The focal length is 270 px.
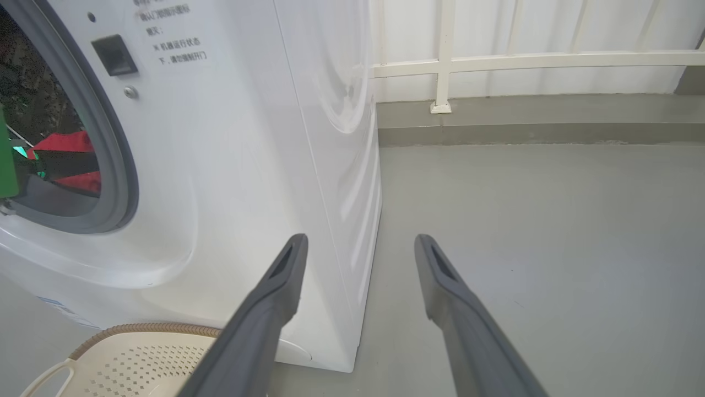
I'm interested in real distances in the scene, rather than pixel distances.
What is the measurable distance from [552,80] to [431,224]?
74.1 centimetres

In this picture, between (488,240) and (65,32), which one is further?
(488,240)

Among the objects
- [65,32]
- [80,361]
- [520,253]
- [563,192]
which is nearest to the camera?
[65,32]

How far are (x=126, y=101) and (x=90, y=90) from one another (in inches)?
1.04

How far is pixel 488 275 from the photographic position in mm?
510

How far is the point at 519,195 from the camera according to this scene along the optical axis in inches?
26.42

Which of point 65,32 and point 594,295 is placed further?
point 594,295

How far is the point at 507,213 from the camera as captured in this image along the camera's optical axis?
62.9cm

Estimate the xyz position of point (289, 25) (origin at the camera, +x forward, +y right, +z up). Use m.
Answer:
(0.165, -0.038, 0.109)

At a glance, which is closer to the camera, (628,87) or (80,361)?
(80,361)

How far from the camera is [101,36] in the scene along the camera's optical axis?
5.78 inches

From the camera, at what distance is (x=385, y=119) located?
3.016ft

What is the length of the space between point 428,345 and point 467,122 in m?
0.69

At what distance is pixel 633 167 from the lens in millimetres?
694

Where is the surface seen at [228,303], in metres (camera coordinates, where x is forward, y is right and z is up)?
(0.300, -0.136, -0.116)

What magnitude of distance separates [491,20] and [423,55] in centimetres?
21.0

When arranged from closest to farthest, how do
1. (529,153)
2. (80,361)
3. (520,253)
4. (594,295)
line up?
(80,361) < (594,295) < (520,253) < (529,153)

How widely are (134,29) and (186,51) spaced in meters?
0.03

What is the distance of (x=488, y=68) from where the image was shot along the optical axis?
0.81 metres

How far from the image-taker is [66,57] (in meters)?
0.16

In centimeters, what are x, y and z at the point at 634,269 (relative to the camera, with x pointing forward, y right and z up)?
(47.4, 52.8, -12.8)

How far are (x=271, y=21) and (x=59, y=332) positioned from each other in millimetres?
793

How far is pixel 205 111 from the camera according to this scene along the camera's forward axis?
0.15 meters
